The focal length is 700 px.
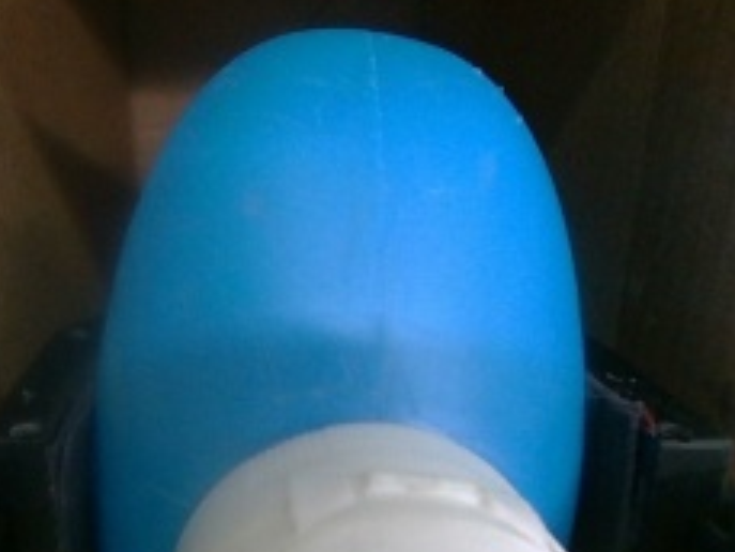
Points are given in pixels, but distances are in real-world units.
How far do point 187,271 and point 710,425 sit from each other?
55mm

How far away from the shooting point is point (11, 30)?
3.46 inches

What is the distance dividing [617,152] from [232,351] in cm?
5.7

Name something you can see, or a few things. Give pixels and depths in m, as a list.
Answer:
- blue bulb [338,255]: 0.069 m

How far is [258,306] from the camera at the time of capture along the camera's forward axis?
2.67 inches

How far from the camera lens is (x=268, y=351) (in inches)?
2.65

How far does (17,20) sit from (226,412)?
6.4cm

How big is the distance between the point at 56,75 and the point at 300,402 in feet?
0.285

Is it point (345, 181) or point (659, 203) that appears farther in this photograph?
point (659, 203)

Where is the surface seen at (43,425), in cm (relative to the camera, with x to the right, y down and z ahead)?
(-3.3, 1.5, 6.6)

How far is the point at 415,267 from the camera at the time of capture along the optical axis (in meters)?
0.072

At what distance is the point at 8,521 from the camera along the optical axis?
0.063m

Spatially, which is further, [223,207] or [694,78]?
[694,78]

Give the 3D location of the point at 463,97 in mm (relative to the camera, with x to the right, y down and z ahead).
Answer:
(10, -19, 80)

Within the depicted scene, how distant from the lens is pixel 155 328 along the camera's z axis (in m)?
0.070

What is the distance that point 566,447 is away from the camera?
0.260 ft

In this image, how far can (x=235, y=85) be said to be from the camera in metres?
0.076
